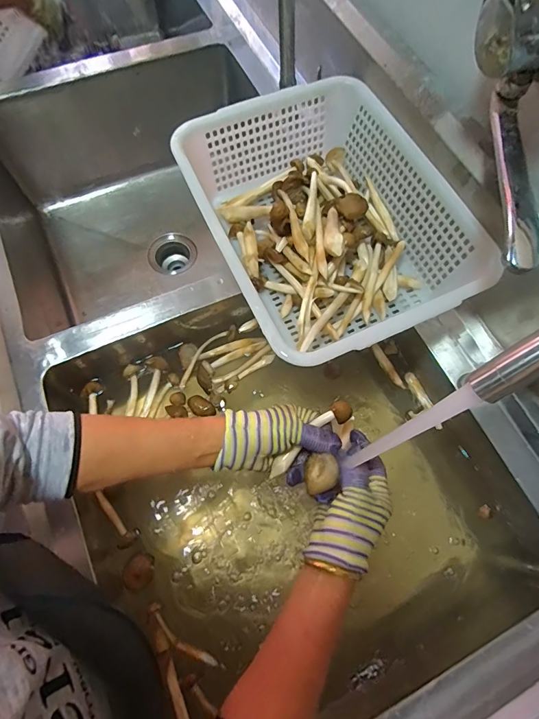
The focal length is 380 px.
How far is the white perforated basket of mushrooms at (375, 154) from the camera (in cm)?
52.9
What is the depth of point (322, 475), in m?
0.38
